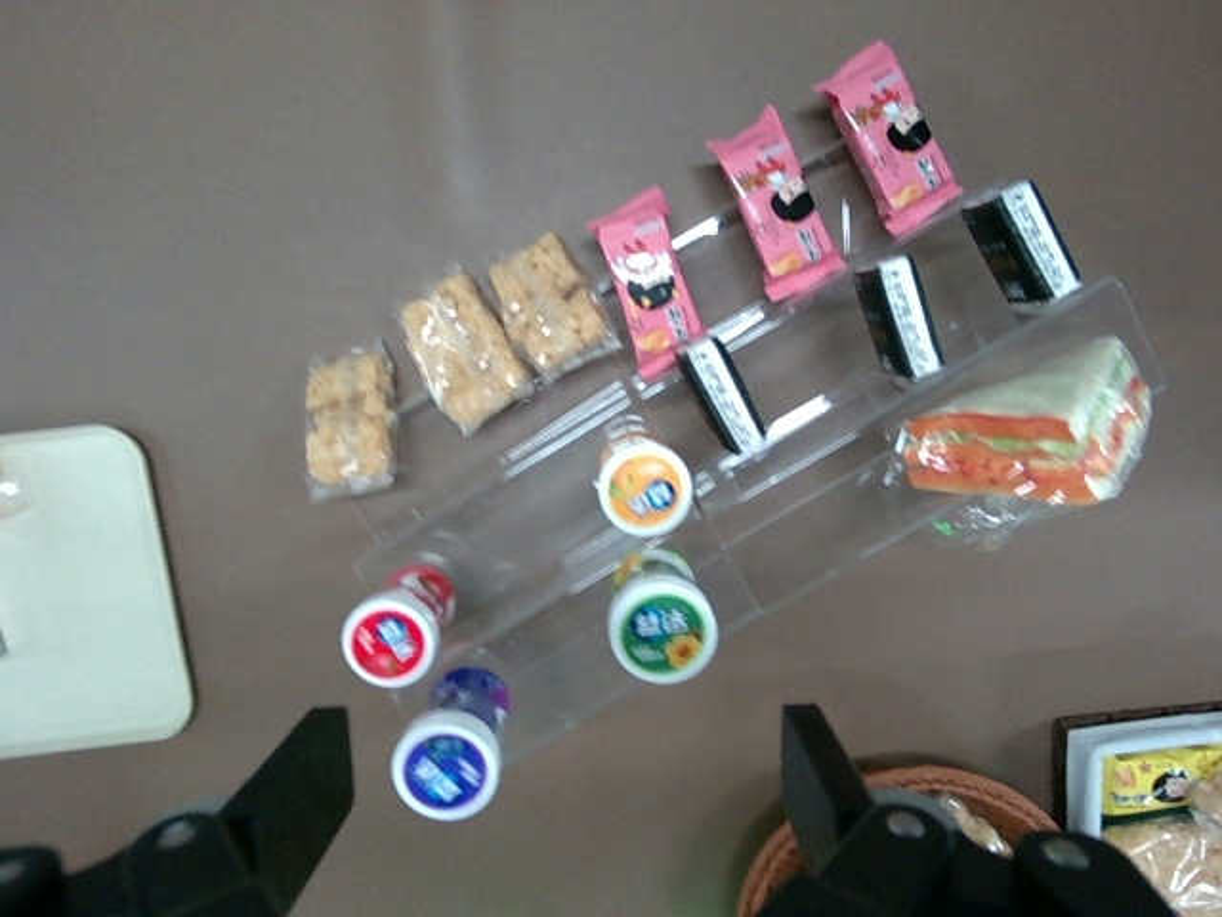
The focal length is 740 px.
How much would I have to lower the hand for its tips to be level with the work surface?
45.1 cm

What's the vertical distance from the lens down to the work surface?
59.7 cm

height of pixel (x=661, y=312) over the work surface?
6.6 cm

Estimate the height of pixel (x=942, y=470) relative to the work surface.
17.7 cm

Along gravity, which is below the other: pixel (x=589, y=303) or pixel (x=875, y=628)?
pixel (x=875, y=628)

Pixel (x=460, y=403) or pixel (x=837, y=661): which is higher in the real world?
pixel (x=460, y=403)

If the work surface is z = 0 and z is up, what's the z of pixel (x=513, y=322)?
3.7 cm

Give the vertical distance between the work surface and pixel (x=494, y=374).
4.9 cm

